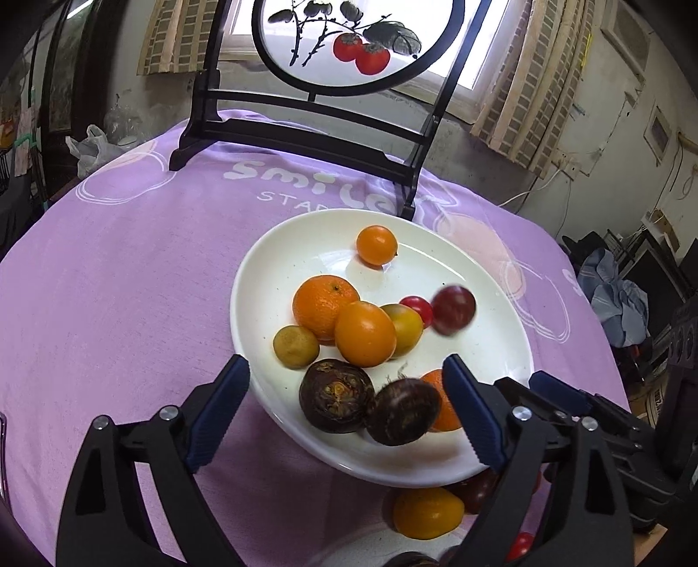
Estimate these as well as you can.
Q: Please determine whether the small olive-yellow fruit at (x=295, y=347) is closer to the camera than the spot at pixel (x=155, y=278).
A: Yes
Q: Say which is more distant from the camera: the dark wooden stand at (x=306, y=144) or the spot at pixel (x=229, y=350).
A: The dark wooden stand at (x=306, y=144)
Q: Check which of the white plate at (x=271, y=279) and the smooth orange fruit at (x=364, y=334) is farther from the camera.
A: The white plate
Q: Compare the depth of the spot at pixel (x=432, y=76) and the dark brown fruit at (x=402, y=410); which is closer to the camera?
A: The dark brown fruit at (x=402, y=410)
Q: camera distance: the spot at pixel (x=128, y=397) less than the spot at pixel (x=421, y=79)?
A: Yes
Q: Estimate how far from the lens the spot at pixel (x=258, y=152) is. (in cm)
A: 37.0 centimeters
Q: how far is it the smooth orange fruit at (x=364, y=334) to the white plate at (x=271, y=279)
(in cm)
A: 9.5 centimeters
